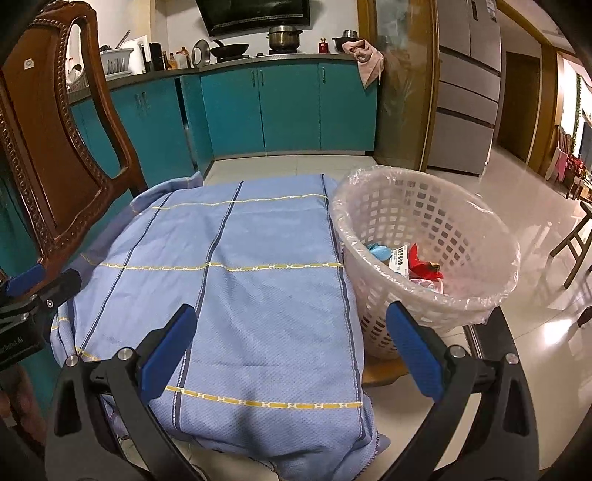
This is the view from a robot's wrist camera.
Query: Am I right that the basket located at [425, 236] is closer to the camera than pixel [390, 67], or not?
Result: Yes
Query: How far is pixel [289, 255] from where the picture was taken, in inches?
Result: I'd estimate 11.1 inches.
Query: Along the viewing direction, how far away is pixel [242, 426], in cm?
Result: Around 13.4 centimeters.
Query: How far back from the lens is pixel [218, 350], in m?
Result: 0.190 meters or so.
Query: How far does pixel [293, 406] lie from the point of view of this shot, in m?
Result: Its depth is about 0.143 meters.
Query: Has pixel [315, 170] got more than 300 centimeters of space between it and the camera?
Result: No
